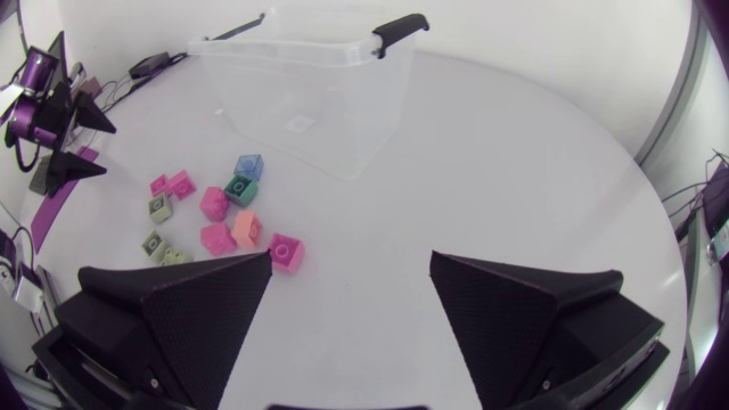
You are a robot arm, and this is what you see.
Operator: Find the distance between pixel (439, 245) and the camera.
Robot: 10.2 inches from the camera.
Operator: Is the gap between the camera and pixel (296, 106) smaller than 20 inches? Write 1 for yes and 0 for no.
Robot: 1
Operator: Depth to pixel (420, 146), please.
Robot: Depth: 14.0 inches.
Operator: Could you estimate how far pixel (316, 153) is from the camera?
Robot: 12.3 inches from the camera.
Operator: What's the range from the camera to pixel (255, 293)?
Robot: Estimated at 3.4 inches.
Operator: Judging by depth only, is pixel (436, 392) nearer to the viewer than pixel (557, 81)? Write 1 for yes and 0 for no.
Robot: 1
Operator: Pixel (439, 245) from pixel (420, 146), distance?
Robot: Straight line: 6.1 inches.
